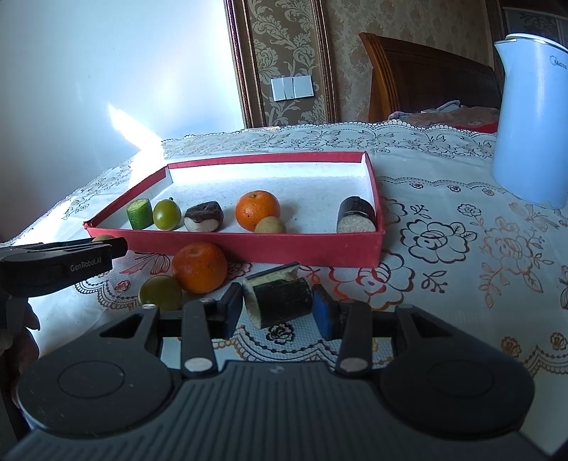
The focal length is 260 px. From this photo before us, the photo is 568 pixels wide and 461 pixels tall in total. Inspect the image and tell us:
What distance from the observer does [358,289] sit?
179mm

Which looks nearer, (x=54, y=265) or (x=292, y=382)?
(x=292, y=382)

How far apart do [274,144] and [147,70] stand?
62.9cm

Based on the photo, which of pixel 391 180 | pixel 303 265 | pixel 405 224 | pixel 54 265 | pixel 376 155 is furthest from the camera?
pixel 376 155

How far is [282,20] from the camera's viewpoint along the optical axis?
787mm

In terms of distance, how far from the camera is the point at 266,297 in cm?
12.6

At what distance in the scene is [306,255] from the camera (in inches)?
7.83

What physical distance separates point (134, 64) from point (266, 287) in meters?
0.980

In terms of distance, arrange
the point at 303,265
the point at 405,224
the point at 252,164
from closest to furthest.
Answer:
the point at 303,265, the point at 405,224, the point at 252,164

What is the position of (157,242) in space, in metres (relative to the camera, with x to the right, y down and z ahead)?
(-0.111, 0.017, 0.232)

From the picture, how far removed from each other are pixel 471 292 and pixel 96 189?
671 mm

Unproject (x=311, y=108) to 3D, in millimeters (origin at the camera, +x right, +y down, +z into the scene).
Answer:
(146, -472, 1003)

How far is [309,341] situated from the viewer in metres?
0.151

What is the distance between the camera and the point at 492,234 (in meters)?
0.194

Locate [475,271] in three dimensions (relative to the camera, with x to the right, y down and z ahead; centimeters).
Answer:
(15.9, 3.8, 16.4)

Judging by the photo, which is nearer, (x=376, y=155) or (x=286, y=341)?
(x=286, y=341)

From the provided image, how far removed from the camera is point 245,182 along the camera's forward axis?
36.8cm

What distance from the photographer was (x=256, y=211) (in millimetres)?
238

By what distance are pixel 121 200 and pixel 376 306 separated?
0.335m

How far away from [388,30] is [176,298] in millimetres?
1522

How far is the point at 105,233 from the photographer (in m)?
0.246

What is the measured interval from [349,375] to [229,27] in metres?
1.005

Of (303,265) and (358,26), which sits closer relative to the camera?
(303,265)
